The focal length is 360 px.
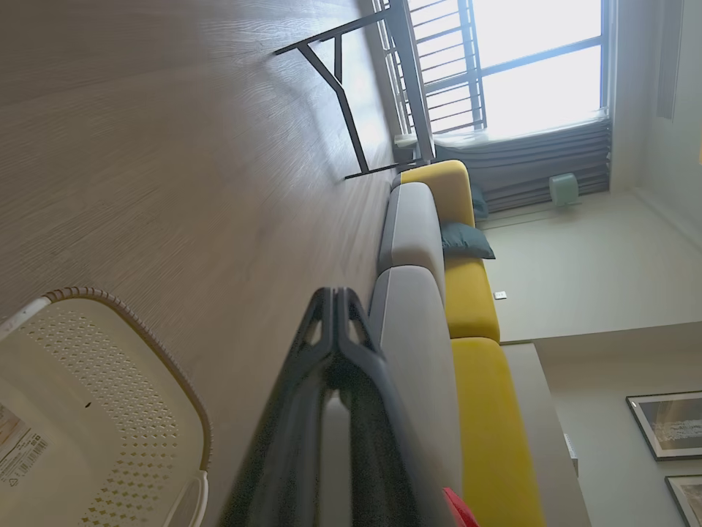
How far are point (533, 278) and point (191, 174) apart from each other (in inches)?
107.39

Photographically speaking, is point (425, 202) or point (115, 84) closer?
point (115, 84)

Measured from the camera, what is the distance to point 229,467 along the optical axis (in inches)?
27.31

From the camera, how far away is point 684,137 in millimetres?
2592

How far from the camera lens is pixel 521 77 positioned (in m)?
3.366

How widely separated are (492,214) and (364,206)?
2263 millimetres

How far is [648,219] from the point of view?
9.497ft

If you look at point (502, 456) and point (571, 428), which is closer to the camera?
point (502, 456)

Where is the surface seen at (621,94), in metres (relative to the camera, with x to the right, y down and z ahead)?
(2.312, -1.441, 2.957)

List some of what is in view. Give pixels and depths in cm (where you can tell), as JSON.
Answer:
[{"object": "teal pillow", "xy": [466, 241], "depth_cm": 276.5}, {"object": "bright window", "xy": [530, 58]}]

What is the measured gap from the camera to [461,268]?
2635 millimetres

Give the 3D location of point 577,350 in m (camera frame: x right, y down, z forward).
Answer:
(1.455, 0.562, 2.312)

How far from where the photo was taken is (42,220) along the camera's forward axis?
452mm

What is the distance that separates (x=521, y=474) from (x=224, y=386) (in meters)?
1.305

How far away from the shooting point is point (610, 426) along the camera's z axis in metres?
1.962

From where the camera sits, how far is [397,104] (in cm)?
347.9

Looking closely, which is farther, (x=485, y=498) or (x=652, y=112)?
(x=652, y=112)

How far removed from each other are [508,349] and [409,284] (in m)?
1.021
